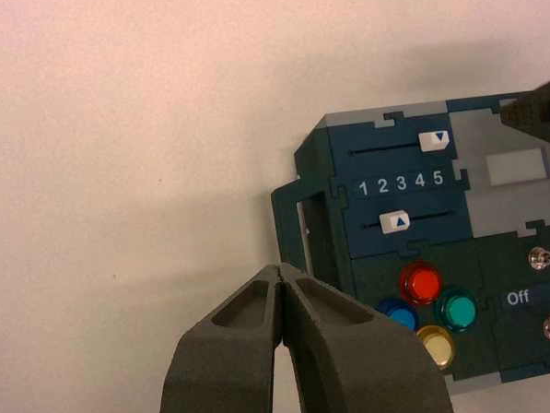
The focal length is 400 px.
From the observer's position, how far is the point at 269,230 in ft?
1.22

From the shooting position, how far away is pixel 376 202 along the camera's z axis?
299 mm

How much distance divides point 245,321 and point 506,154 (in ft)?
1.00

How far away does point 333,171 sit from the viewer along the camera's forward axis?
0.973ft

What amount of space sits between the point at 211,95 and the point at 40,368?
28.5 cm

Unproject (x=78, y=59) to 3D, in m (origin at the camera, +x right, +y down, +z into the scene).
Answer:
(-0.182, -0.136, 0.359)

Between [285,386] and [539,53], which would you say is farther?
[539,53]

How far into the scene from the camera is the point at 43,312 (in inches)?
12.98

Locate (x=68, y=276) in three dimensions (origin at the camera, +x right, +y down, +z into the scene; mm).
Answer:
(-180, 61, 337)

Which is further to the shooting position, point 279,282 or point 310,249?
point 310,249

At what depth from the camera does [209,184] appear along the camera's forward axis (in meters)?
0.37

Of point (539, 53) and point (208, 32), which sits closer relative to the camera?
point (208, 32)

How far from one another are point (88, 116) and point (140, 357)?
221 mm

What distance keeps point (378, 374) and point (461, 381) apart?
27.1 centimetres

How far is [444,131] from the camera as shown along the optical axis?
0.31m

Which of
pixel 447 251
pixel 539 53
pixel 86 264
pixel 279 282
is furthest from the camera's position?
pixel 539 53

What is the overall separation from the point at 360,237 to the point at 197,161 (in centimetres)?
16.5

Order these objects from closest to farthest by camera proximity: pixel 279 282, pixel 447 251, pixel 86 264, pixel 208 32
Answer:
1. pixel 279 282
2. pixel 447 251
3. pixel 86 264
4. pixel 208 32

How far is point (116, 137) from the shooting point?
357mm

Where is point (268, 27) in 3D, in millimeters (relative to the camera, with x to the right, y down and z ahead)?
(-7, -176, 394)

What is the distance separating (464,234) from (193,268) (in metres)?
0.22

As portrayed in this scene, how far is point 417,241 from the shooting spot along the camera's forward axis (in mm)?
302

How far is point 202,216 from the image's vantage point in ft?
1.19
